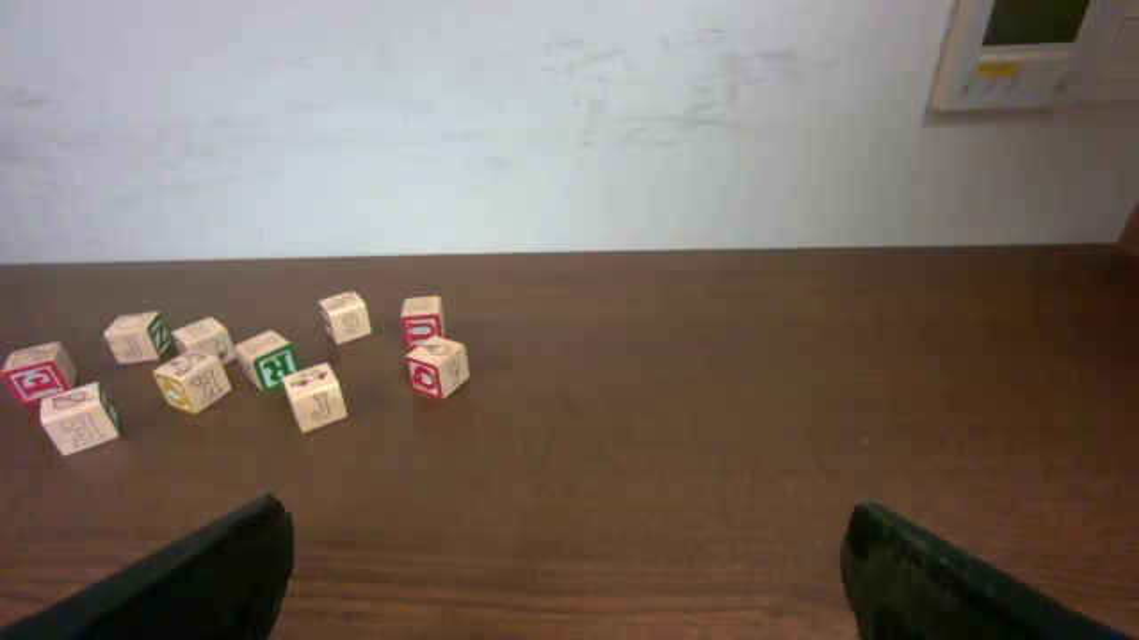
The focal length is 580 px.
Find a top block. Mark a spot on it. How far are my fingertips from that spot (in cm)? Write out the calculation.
Where the fingertips would meet: at (563, 529), depth ~ 9.5 cm
Top block: at (139, 338), depth ~ 45.2 cm
Forward = object depth - fingertip depth = 45.2 - 9.5 = 35.7 cm
Right of the fingertips ~ -33.5 cm
Down from the fingertips ~ -1.8 cm
Straight-line distance = sqrt(forward**2 + right**2 + down**2) = sqrt(35.7**2 + (-33.5)**2 + (-1.8)**2) = 49.0 cm
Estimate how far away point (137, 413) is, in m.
0.402
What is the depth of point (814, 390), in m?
0.403
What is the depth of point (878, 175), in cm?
58.8
